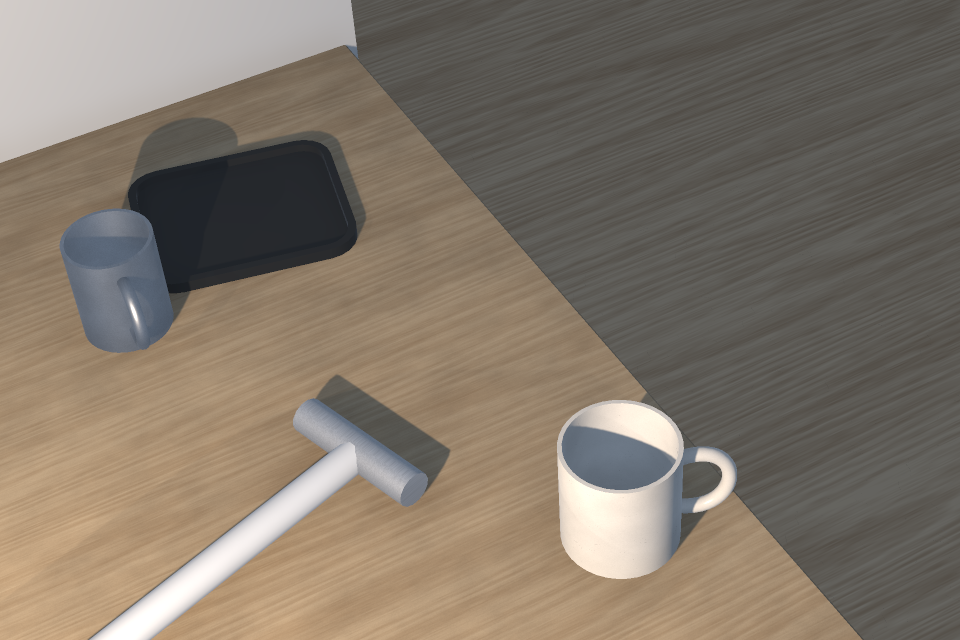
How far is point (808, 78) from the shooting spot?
291.7 centimetres

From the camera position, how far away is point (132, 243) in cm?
132.3

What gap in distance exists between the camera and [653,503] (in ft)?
3.553

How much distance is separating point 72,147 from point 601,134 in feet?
4.761

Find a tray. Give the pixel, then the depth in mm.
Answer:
[246, 214], 1421 mm

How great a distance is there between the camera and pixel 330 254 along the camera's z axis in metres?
1.376

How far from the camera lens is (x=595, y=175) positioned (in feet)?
9.051

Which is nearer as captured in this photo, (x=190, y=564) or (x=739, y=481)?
(x=190, y=564)

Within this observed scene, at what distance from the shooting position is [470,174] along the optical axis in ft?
9.117

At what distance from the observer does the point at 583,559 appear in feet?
3.705

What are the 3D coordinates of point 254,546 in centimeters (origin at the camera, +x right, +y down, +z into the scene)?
(-15.1, 15.2, 114.3)

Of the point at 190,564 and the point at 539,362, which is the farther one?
the point at 539,362

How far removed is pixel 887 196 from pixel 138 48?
4.960 ft

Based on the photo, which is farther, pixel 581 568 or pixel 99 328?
pixel 99 328

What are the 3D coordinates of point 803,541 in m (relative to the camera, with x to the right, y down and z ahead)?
(0.415, 0.284, 2.193)

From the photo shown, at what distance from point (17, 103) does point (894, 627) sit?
1232mm

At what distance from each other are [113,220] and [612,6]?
1.940 m

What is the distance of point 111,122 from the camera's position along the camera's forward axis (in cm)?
152.7
